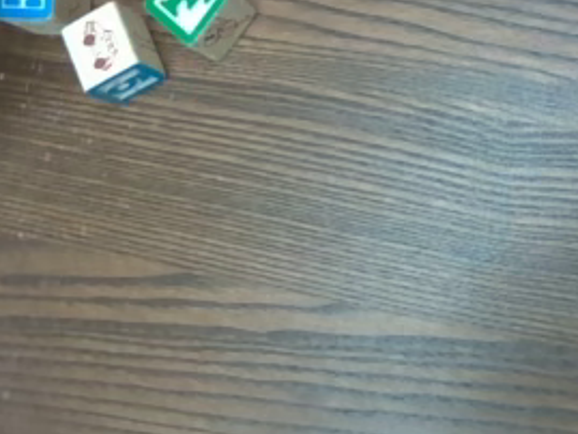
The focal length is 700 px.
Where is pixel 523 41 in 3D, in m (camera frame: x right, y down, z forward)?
(0.098, -0.073, 0.293)

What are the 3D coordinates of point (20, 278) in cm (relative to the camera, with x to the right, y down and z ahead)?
(-13.6, 3.2, 36.1)

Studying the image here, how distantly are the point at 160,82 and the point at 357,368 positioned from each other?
163mm

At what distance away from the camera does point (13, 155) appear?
1.194ft

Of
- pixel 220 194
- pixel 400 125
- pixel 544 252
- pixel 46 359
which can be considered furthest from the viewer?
pixel 46 359

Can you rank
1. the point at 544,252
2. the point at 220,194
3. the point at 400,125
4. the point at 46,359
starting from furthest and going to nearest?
the point at 46,359 → the point at 220,194 → the point at 400,125 → the point at 544,252

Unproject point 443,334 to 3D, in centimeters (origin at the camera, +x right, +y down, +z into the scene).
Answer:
(6.8, 5.1, 29.7)

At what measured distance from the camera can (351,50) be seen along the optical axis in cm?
31.4

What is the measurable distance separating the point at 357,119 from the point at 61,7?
0.468ft

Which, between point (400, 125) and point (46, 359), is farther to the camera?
point (46, 359)

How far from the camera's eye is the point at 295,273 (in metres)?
0.32

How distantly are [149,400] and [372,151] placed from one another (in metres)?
0.16

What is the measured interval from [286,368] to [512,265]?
111 millimetres

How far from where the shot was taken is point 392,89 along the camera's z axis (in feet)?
1.01

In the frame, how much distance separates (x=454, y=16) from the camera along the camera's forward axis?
30.2 centimetres

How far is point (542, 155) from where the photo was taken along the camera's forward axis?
289 mm

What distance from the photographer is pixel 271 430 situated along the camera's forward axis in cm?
31.9

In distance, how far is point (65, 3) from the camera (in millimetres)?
330

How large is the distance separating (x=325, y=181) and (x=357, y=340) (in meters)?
0.07

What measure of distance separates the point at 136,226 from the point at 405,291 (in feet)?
0.44

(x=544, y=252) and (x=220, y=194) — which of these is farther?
(x=220, y=194)

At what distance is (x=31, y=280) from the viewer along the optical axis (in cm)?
35.9

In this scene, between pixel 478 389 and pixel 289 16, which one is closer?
pixel 478 389
